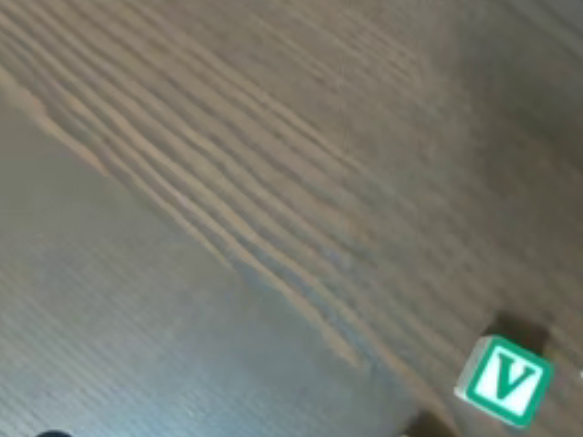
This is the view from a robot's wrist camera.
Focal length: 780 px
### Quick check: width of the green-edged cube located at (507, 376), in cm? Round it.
4

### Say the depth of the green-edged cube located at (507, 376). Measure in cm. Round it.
33

